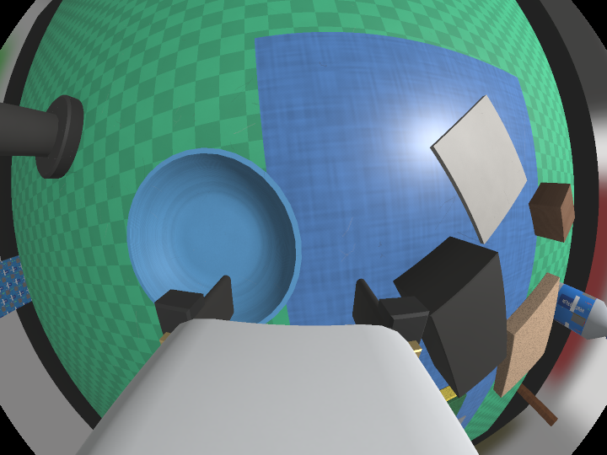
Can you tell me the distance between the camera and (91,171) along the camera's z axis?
0.416ft

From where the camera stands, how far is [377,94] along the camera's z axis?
12.8 centimetres

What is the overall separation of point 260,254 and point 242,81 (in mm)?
121

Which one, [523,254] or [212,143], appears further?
[523,254]

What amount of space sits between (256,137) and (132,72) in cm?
14.3

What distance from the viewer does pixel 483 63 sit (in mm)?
122

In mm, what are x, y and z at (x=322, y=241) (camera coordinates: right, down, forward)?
(12, 9, 143)

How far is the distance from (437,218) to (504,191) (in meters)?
0.086

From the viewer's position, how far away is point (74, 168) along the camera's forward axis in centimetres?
12.4

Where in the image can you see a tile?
(481, 166)

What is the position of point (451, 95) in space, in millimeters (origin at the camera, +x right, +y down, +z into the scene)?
(122, -109, 128)

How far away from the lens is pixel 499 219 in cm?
14.1

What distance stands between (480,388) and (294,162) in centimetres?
40.4

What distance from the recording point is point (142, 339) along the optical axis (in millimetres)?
153

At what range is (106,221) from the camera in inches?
5.31

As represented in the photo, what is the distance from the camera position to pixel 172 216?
0.129m

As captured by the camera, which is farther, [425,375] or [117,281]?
[117,281]

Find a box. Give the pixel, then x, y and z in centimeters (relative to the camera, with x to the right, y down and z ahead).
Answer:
(460, 310), at (9.1, 4.8, 9.8)

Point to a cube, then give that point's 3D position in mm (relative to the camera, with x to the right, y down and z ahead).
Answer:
(545, 211), at (249, -17, 125)

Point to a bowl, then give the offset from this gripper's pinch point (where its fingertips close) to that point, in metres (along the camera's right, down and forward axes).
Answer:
(215, 232), offset (-0.052, -0.032, 0.031)

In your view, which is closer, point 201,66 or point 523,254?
point 201,66
